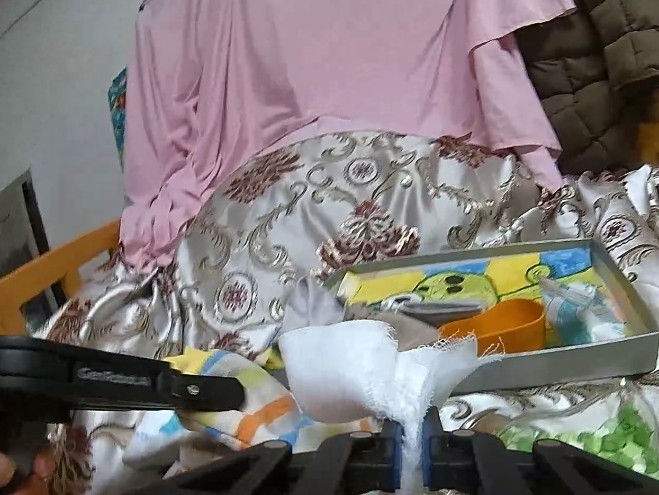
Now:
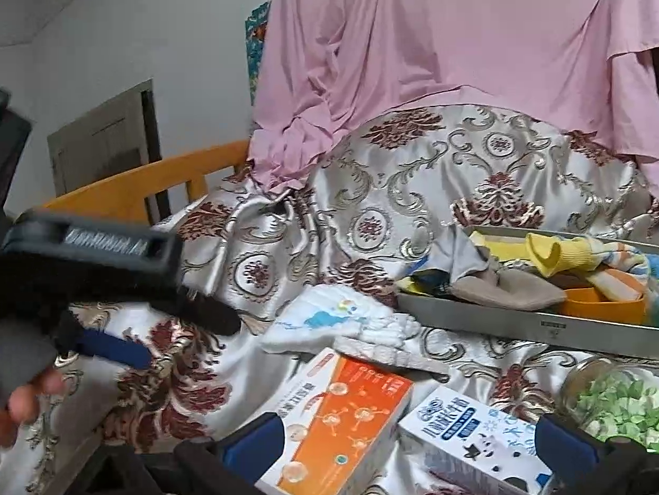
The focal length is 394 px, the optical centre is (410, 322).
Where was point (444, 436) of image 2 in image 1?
out of view
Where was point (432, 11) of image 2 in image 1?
[283, 44]
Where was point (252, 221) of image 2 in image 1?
[114, 315]
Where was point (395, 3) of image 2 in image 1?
[247, 44]
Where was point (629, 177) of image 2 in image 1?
[509, 172]
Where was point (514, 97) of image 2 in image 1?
[377, 116]
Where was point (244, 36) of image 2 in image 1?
[109, 108]
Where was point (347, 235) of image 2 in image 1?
[213, 309]
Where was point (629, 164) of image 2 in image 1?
[508, 158]
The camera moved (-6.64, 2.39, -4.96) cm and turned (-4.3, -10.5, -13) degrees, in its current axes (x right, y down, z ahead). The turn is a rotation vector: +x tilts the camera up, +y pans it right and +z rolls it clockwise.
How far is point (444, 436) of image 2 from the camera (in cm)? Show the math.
Same point in image 1: out of view, so can't triangulate
Depth by eye ~ 25.4 cm
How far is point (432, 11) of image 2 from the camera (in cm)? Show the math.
Same point in image 1: (283, 44)
Lens distortion: too large to triangulate
Depth by eye ~ 81.0 cm
